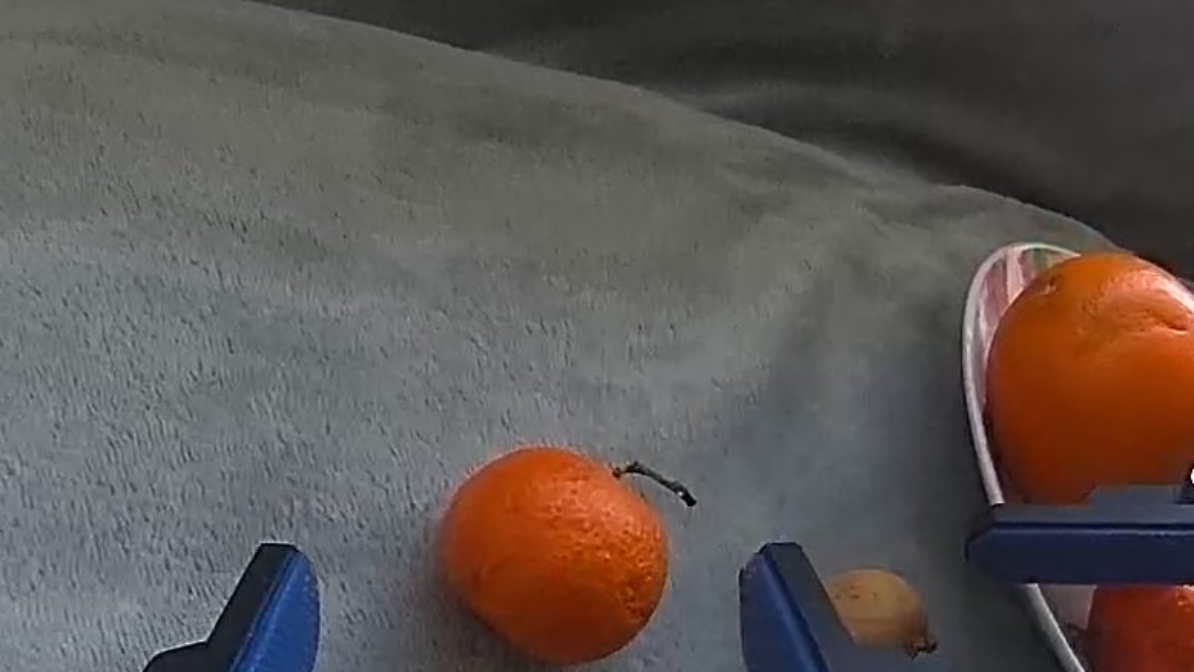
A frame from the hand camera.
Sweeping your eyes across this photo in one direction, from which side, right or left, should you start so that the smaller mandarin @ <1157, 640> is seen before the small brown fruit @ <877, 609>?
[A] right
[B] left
A
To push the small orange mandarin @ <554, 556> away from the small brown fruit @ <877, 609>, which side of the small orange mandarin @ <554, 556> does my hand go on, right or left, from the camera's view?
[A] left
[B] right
B
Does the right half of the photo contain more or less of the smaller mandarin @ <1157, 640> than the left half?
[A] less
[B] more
B
